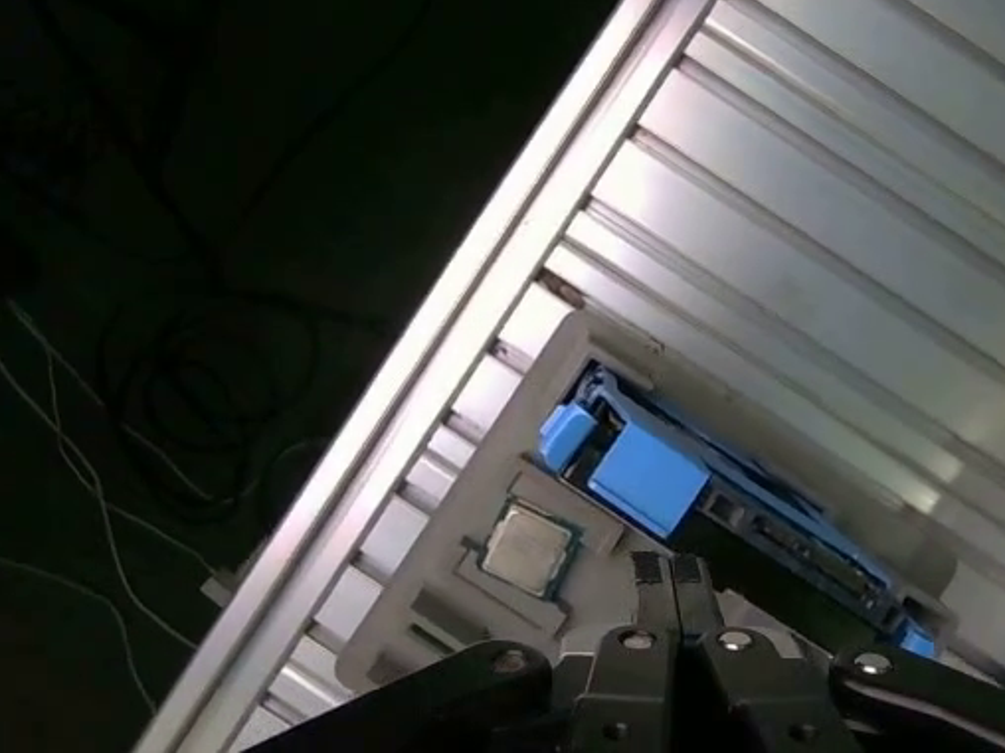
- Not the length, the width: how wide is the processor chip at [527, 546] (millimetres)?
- Close to 36 millimetres.
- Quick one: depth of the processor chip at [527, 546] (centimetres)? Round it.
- 35 centimetres or so.
